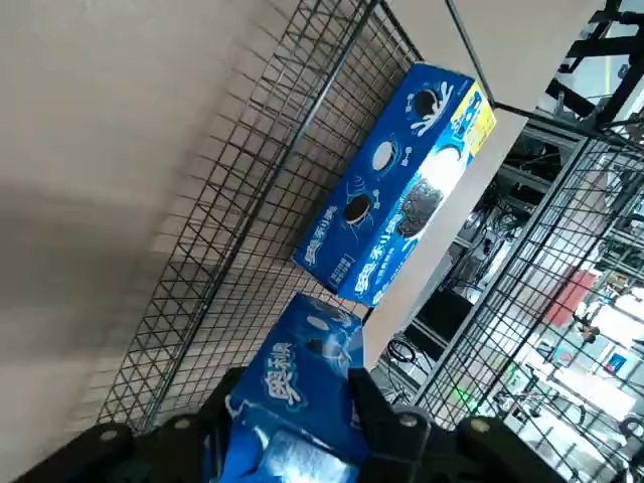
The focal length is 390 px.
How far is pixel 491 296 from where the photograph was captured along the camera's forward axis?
3.594 ft

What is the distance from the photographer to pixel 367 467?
8.0cm

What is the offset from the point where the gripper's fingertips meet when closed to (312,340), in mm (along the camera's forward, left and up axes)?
(3, -4, 15)

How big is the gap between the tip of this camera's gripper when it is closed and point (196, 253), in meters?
0.125

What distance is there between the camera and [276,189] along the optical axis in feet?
0.869

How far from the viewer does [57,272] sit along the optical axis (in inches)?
7.57

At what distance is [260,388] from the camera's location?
0.120 m

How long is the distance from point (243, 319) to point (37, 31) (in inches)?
8.75

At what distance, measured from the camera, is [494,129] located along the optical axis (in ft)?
1.514

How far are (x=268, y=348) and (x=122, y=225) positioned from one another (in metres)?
0.113

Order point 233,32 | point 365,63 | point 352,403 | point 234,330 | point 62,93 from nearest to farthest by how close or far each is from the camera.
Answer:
point 352,403, point 62,93, point 233,32, point 365,63, point 234,330

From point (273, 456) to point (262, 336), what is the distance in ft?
0.779

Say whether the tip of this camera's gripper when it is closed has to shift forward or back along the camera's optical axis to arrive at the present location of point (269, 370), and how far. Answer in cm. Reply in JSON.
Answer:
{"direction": "back", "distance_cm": 2.4}

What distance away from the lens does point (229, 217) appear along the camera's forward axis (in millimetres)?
251

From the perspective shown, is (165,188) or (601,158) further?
(601,158)

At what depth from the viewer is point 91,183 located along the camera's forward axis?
18.2cm

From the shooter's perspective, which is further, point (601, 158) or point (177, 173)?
point (601, 158)

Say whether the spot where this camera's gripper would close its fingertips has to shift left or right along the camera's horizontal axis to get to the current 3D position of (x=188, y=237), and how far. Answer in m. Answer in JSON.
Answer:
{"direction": "left", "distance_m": 0.073}

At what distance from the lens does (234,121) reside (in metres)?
0.218

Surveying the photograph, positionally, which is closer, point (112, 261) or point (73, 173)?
point (73, 173)

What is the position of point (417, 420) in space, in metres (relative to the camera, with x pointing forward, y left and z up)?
(0.106, -0.026, -0.048)

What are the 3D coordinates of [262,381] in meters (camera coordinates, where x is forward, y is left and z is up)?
(0.124, 0.020, -0.044)

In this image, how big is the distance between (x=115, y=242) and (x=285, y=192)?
0.113 metres

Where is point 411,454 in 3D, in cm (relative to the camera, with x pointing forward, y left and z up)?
(8.9, -2.0, -4.8)

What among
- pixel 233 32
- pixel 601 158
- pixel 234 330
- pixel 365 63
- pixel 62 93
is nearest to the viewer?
pixel 62 93

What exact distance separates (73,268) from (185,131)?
9.0cm

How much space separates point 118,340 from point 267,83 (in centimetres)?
17.9
